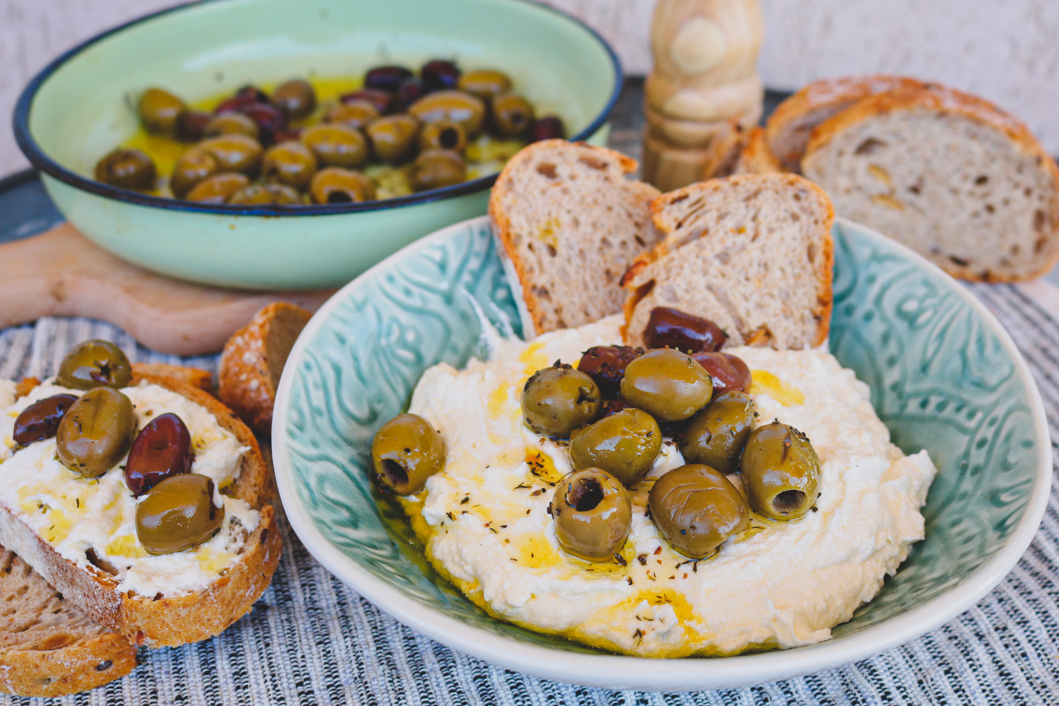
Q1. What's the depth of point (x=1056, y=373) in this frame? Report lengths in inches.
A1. 13.8

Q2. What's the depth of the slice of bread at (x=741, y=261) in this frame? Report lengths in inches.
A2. 12.9

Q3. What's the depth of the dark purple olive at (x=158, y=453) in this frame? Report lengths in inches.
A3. 10.4

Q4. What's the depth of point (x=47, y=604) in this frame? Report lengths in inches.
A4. 10.7

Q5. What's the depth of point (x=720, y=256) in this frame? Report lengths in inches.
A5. 13.0

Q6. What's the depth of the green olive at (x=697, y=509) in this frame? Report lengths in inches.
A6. 9.3

